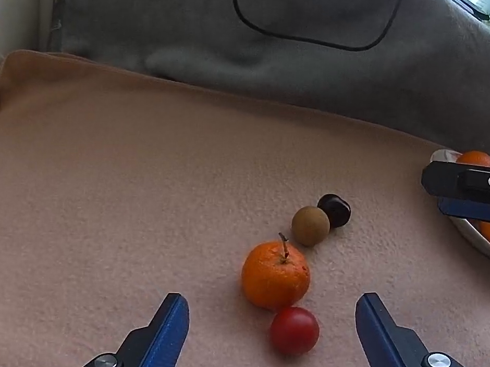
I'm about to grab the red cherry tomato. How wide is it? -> around 1.0 inches
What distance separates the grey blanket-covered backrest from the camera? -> around 10.3 inches
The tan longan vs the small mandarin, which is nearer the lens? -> the small mandarin
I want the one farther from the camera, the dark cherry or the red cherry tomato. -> the dark cherry
